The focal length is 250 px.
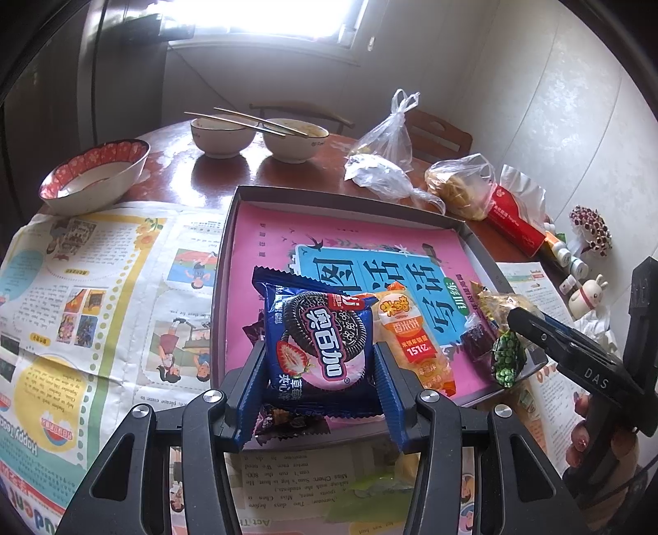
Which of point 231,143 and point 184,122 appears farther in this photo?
point 184,122

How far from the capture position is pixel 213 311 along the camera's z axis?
0.446 ft

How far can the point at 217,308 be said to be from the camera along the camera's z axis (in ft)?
0.47

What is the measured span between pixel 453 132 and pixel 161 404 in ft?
4.65

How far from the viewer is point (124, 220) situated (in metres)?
0.21

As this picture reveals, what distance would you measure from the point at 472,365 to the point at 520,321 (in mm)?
64

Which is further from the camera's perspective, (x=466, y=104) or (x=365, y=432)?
(x=466, y=104)

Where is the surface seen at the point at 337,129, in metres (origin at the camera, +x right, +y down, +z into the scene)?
(0.064, -0.727, 1.052)

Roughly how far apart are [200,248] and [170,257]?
3.0cm

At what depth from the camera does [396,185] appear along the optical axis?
343 mm

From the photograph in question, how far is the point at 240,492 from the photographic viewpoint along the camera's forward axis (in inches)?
4.03

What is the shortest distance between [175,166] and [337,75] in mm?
1038

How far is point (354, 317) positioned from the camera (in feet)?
0.40

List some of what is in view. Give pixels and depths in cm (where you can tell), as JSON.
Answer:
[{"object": "blue cookie pack", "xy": [318, 329], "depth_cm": 11.3}, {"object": "shallow box", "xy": [230, 230]}, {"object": "orange rice-cracker pack", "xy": [415, 341], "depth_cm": 16.5}]

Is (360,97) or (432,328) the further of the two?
(360,97)

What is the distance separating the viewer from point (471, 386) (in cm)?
17.9

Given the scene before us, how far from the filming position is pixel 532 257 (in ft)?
1.46

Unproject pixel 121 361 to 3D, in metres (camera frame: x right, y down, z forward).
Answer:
(-0.140, 0.055, 0.128)
